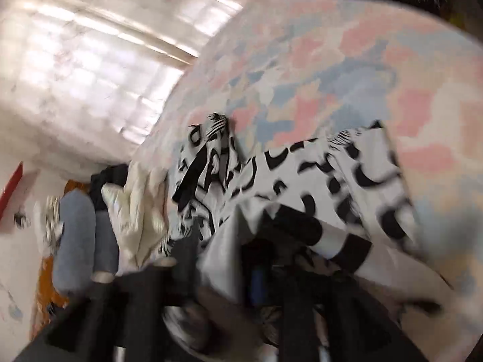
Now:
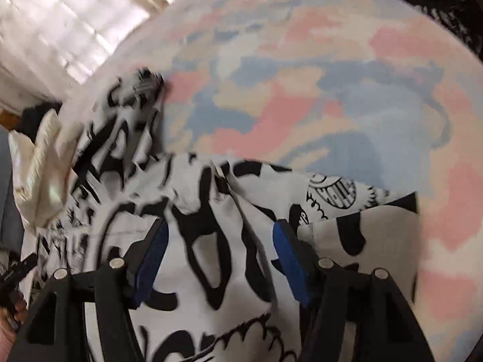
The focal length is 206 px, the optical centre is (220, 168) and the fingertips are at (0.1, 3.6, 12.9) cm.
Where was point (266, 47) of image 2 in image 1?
[284, 76]
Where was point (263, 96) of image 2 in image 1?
[293, 107]
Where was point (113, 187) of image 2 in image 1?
[217, 192]
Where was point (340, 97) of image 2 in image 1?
[332, 90]
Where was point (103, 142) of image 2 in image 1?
[203, 166]
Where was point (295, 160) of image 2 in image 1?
[319, 133]
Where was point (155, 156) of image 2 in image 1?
[243, 162]
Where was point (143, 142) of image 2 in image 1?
[232, 155]
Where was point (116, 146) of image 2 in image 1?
[213, 165]
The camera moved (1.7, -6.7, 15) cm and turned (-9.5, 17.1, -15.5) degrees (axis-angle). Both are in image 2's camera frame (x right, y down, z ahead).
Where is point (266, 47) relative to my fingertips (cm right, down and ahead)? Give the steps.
Same point in image 1: (284, 76)
Lens distortion: too large to triangulate
Depth ≈ 25.2 cm
Right of the camera ≈ 6.6 cm
Down from the camera ≈ -17.2 cm
From the fingertips = (right, down, depth) - fingertips = (6.6, -17.2, 25.2) - (0.1, 3.6, 12.9) = (6.5, -20.8, 12.3) cm
Is that point where the fingertips would close? no
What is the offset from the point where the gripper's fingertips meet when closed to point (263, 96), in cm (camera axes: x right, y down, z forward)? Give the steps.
Same point in image 1: (293, 107)
Lens distortion: too large to triangulate
Depth ≈ 21.7 cm
Right of the camera ≈ 4.8 cm
Down from the camera ≈ -8.1 cm
From the fingertips = (right, down, depth) - fingertips = (4.8, -8.1, 21.7) - (0.1, 3.6, 12.9) = (4.7, -11.7, 8.8) cm
Is that point where the fingertips would close? no
